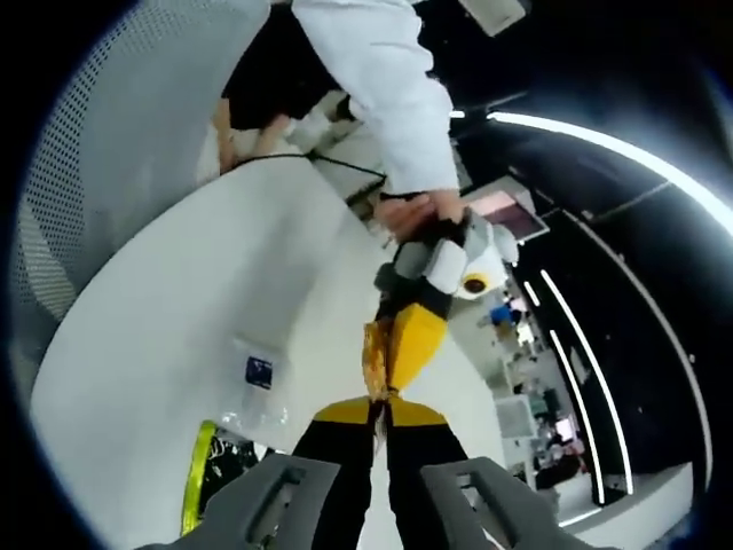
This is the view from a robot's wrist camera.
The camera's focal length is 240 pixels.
Q: I need to know if the blue label at (258, 372) is closer than 10 centimetres to the camera. Reply YES or NO.
A: NO
Q: Pick the nearer of the surface at (306, 375) and the surface at (178, 315).
A: the surface at (178, 315)
Q: what is distance of the surface at (566, 367) to the camera
Roughly is fine. Write numbers in words.
A: three hundred thirty centimetres
Q: Out of the surface at (349, 378) and the surface at (470, 323), which one is the farther away?
A: the surface at (470, 323)
Q: Can you tell how far the surface at (456, 224) is from the camera? Roughly is fine. Write numbers in words.
A: nineteen centimetres
Q: What's the 3D distance the surface at (178, 315) to the surface at (380, 374)? Roughly is fine. Write numbers in words.
A: fourteen centimetres
